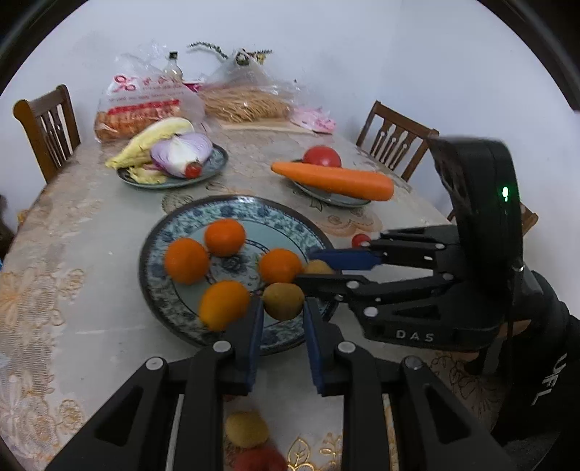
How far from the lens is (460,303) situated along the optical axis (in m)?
0.084

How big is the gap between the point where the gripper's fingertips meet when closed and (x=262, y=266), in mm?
49

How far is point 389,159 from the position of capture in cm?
101.3

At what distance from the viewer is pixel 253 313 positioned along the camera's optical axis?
102 millimetres

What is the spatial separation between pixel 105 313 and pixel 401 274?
30.9 cm

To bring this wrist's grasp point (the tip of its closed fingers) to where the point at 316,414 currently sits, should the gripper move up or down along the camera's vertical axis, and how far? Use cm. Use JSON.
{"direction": "down", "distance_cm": 8.0}

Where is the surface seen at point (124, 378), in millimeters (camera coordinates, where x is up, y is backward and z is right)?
(-90, -104, -107)

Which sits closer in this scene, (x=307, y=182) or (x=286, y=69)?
(x=307, y=182)

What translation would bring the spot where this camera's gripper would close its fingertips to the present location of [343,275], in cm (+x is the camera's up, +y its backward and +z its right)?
(1.6, -1.3, 4.2)

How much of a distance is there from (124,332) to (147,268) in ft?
0.182

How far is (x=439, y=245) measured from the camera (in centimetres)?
13.5

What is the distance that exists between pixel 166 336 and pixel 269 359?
0.251ft

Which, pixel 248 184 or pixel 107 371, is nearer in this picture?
pixel 107 371

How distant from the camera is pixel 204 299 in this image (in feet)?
0.442

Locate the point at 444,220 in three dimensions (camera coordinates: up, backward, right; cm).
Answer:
(6.3, -40.7, 37.7)

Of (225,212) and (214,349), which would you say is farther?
(225,212)

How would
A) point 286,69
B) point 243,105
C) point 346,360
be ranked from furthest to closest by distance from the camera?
point 286,69 → point 243,105 → point 346,360

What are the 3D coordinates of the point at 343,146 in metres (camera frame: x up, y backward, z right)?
(0.301, -0.593, 0.186)

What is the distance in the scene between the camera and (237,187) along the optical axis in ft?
0.969

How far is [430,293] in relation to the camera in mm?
104

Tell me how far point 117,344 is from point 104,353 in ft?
0.046

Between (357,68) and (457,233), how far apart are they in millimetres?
1456

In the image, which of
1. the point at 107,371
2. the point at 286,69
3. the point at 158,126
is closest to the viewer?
the point at 107,371

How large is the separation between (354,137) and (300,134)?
3.548 feet

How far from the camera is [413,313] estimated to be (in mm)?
97

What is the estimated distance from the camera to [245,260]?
0.653ft

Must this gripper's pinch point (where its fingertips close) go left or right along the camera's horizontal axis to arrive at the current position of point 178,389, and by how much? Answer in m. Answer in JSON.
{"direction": "left", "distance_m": 0.037}
